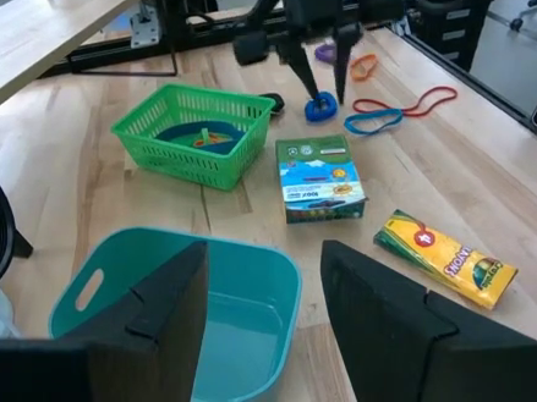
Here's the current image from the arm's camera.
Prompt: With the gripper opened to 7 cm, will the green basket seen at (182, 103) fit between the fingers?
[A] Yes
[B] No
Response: B

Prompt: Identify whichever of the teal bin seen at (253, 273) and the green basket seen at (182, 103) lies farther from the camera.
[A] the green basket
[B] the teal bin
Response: A

